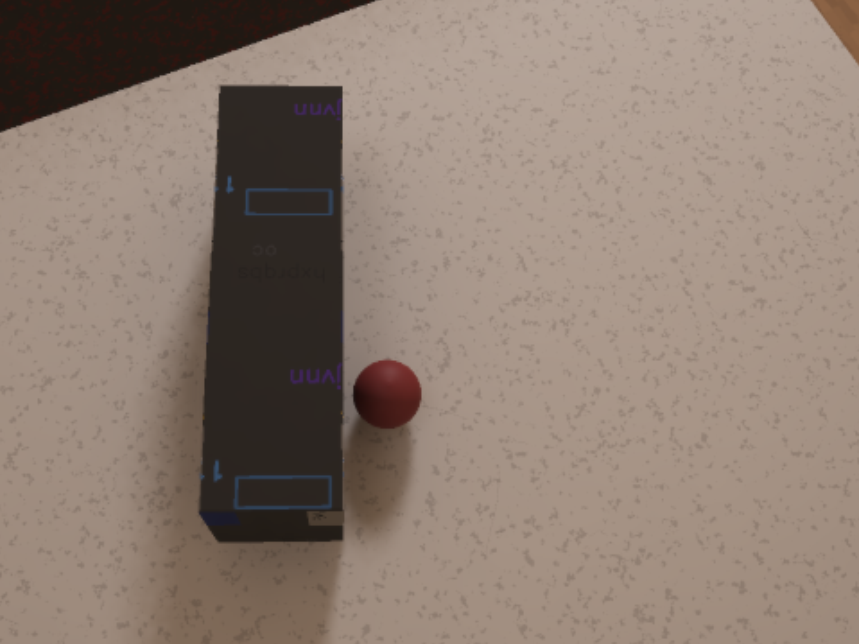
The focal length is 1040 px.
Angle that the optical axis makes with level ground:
68 deg
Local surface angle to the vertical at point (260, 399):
90 deg
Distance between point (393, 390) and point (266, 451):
0.093 m
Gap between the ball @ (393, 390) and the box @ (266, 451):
0.005 m
